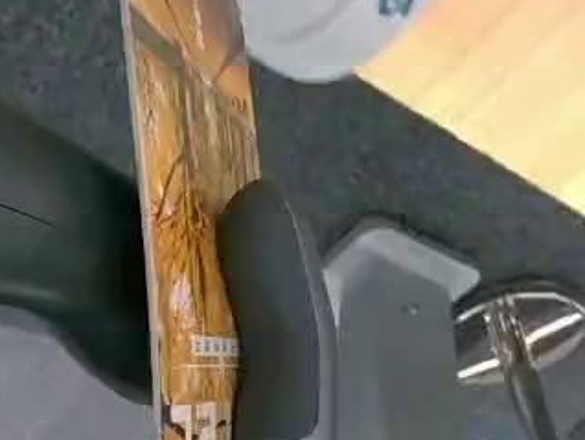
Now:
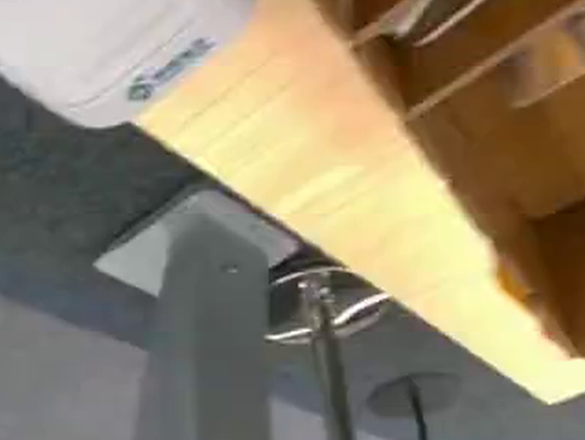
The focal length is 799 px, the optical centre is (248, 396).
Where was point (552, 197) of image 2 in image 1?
out of view
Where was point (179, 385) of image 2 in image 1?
out of view
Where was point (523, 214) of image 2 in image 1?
out of view
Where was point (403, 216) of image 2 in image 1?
out of view
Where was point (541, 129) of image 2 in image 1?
out of view
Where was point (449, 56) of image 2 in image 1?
out of view
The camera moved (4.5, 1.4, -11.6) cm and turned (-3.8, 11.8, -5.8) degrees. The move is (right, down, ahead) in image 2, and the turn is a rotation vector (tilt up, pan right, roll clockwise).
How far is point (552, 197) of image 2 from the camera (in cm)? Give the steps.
Same point in image 1: out of view, so can't triangulate
Estimated depth ≈ 29.1 cm
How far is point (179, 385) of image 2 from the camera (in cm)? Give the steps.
Same point in image 1: out of view, so can't triangulate
Estimated depth ≈ 137.4 cm
